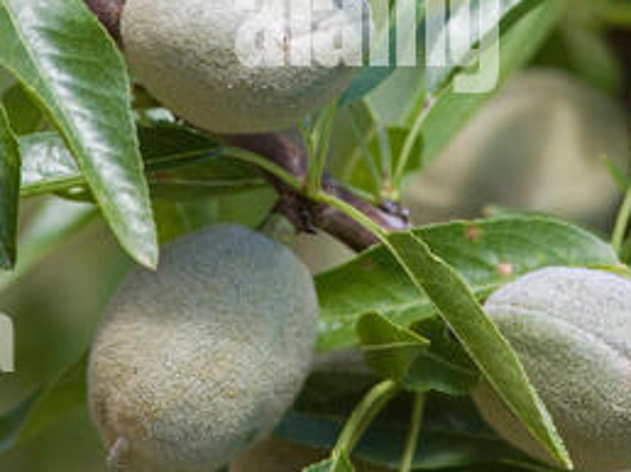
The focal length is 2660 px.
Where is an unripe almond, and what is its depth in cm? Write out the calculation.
Pixel: (201, 353)
Edges: (118, 468), (277, 243)
Size in the image = √((277 − 118)² + (468 − 243)²) = 276 px
Actual size ≈ 3.6 cm
Distance = focal length × actual size / size in the image = 2660 × 3.6 / 276 = 34.7 cm
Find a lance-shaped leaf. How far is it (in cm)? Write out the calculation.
Pixel: (463, 255)
Edges: (319, 304), (595, 236)
Size in the image = √((595 − 319)² + (304 − 236)²) = 284 px
Actual size ≈ 4.0 cm
Distance = focal length × actual size / size in the image = 2660 × 4.0 / 284 = 37.5 cm
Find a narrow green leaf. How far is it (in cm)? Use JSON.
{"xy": [439, 438], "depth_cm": 39.5}
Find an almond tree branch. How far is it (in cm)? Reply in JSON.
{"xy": [390, 216], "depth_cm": 38.1}
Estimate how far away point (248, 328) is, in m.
0.35
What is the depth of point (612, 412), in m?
0.34
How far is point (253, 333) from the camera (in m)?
0.35
